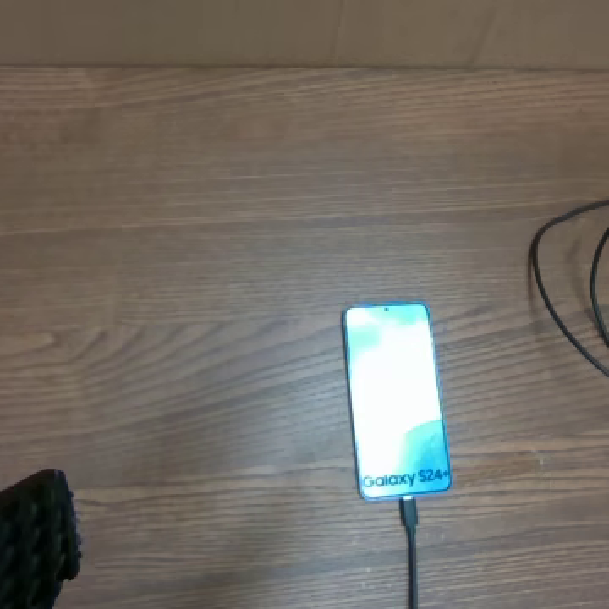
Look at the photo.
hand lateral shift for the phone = right 0.049 metres
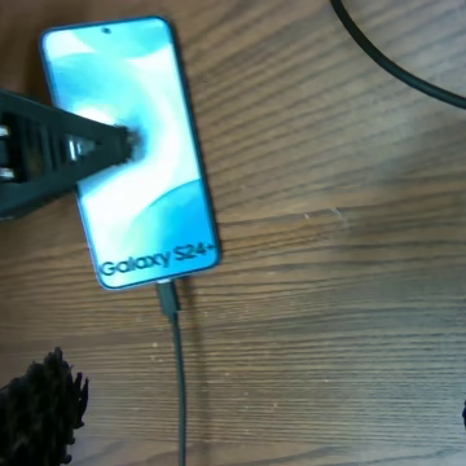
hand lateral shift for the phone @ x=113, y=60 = left 0.106 metres
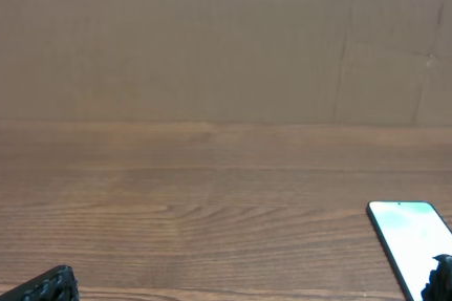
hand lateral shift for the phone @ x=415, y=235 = right 0.179 metres
